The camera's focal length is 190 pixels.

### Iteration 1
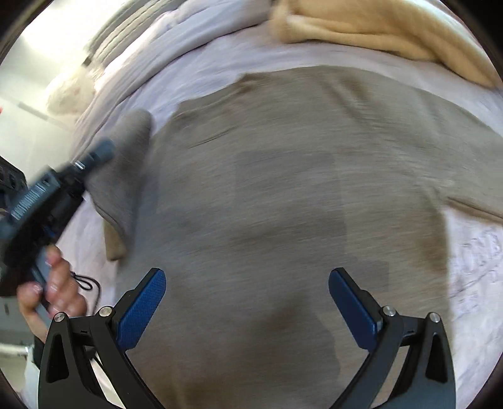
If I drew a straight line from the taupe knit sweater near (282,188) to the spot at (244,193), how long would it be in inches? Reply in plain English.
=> The Euclidean distance from the taupe knit sweater near (282,188) to the spot at (244,193) measures 1.6 in.
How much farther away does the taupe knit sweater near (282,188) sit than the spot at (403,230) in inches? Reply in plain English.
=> Behind the spot at (403,230), at a greater camera distance, sits the taupe knit sweater near (282,188), by 2.2 in.
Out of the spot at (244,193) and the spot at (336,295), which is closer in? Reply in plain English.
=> Looking at the spot at (244,193) and the spot at (336,295), what sits nearer the lens is the spot at (336,295).

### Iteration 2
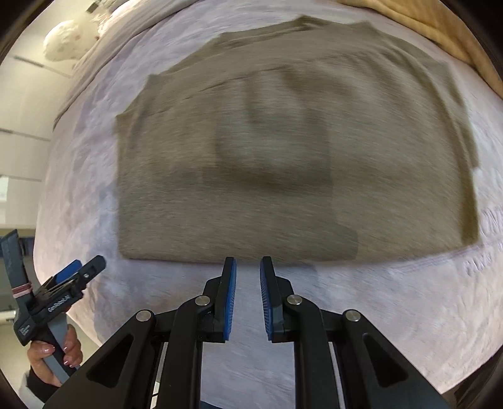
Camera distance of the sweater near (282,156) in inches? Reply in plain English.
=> The camera sees the sweater near (282,156) at a depth of 5.7 in.
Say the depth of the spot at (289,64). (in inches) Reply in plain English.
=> In this image, the depth of the spot at (289,64) is roughly 5.8 in.
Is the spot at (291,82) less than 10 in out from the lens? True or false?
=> true
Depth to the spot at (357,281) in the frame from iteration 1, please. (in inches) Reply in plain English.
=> The spot at (357,281) in the frame from iteration 1 sits 5.1 in from the camera.
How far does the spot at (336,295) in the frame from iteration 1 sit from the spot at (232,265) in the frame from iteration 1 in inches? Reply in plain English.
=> The distance of the spot at (232,265) in the frame from iteration 1 from the spot at (336,295) in the frame from iteration 1 is about 4.3 in.
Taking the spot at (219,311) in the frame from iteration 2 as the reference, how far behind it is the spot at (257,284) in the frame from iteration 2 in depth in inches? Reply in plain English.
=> From the camera, the spot at (257,284) in the frame from iteration 2 is more distant than the spot at (219,311) in the frame from iteration 2 by 3.1 in.
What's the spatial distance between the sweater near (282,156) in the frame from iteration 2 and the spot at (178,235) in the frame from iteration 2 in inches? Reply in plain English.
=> As the crow flies, the sweater near (282,156) in the frame from iteration 2 to the spot at (178,235) in the frame from iteration 2 is 4.6 in.
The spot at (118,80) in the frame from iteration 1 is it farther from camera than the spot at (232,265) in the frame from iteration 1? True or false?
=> true
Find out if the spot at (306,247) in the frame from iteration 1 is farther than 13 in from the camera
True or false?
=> false
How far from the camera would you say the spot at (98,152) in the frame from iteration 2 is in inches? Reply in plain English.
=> The spot at (98,152) in the frame from iteration 2 lies at roughly 10.0 in from the camera.
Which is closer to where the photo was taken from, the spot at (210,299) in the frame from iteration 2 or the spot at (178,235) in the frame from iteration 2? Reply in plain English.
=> Between the spot at (210,299) in the frame from iteration 2 and the spot at (178,235) in the frame from iteration 2, the one more in the foreground is the spot at (210,299) in the frame from iteration 2.
